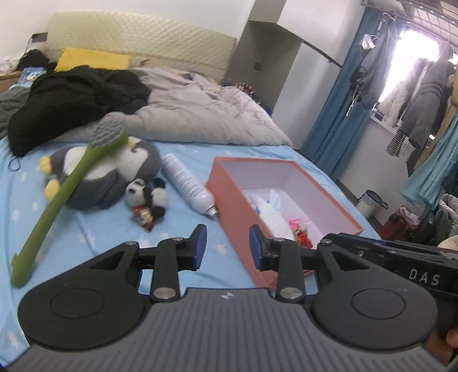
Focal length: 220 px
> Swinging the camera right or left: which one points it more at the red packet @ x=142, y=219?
left
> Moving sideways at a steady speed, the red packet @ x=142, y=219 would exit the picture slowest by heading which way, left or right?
right
